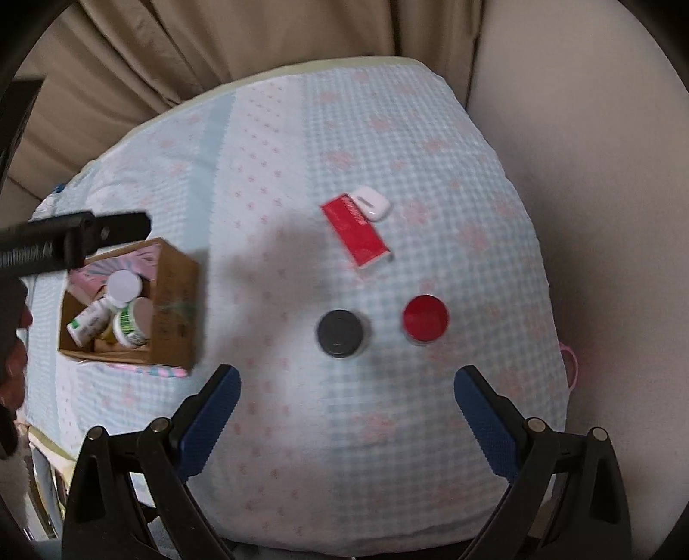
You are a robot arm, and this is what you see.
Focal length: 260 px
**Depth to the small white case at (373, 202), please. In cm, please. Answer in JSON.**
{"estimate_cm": 33.7}

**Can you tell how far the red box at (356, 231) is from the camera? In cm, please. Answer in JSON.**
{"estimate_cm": 29.9}

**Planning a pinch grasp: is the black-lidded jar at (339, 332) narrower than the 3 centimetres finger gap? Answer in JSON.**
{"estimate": false}

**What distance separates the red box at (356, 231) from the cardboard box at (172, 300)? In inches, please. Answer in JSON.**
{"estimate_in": 9.7}

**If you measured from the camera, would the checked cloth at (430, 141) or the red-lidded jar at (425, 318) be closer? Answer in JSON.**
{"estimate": "red-lidded jar"}

